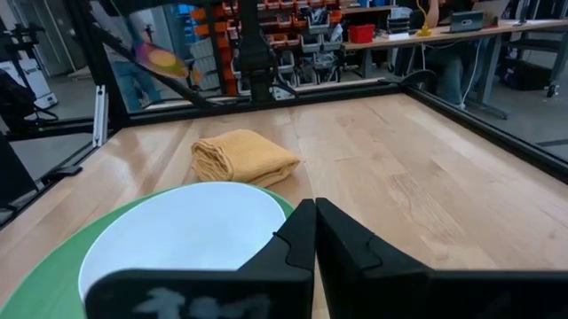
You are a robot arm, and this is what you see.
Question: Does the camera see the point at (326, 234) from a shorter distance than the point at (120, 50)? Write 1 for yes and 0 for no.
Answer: 1

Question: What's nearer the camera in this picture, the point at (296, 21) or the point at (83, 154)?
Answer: the point at (83, 154)

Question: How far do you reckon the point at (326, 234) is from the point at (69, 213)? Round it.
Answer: approximately 17 inches

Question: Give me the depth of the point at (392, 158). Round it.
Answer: approximately 17 inches

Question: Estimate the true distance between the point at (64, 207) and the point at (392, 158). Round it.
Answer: approximately 19 inches

